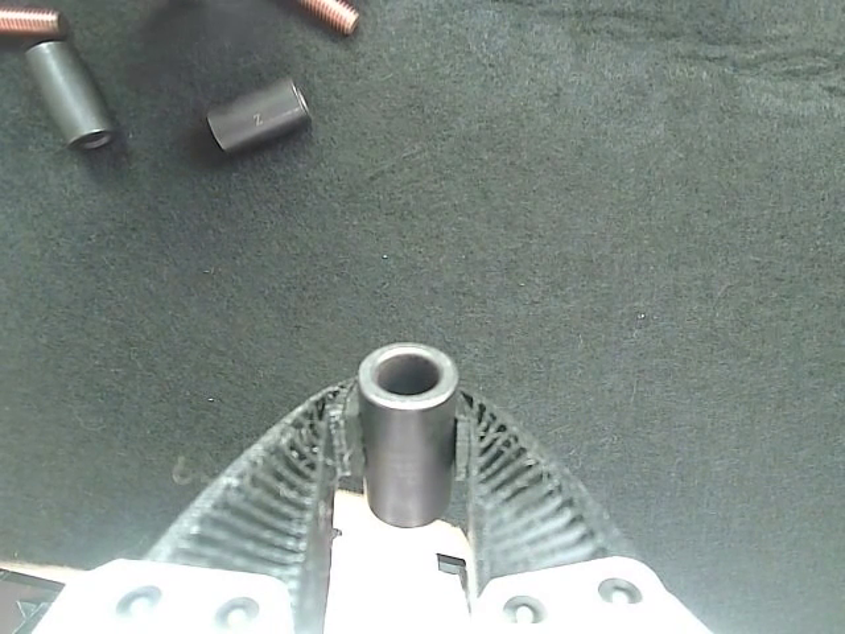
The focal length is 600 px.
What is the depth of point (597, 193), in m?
0.244
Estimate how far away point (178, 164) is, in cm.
23.5
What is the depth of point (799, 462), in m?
0.256
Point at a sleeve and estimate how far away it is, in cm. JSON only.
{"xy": [408, 466], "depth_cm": 12.0}
